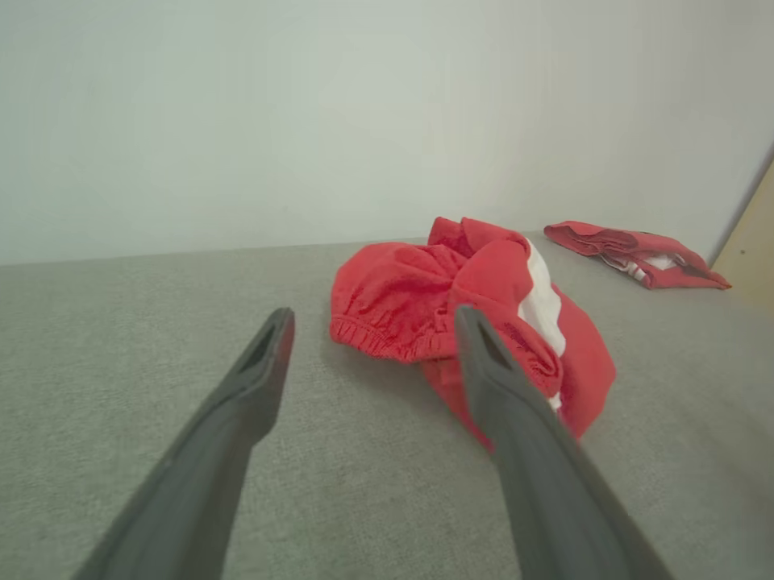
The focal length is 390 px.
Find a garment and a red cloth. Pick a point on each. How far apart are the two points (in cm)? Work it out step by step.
Garment: pixel (404, 283), depth ~ 25.3 cm
Red cloth: pixel (644, 254), depth ~ 47.3 cm
Difference across the image ~ 32.2 cm
Depth difference = 47.3 - 25.3 = 22.0 cm
Straight-line distance = sqrt(difference across the image**2 + depth difference**2) = sqrt(32.2**2 + 22.0**2) = 39.0 cm
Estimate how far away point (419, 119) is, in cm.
60.2
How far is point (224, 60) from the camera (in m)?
0.470
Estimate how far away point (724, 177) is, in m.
0.971
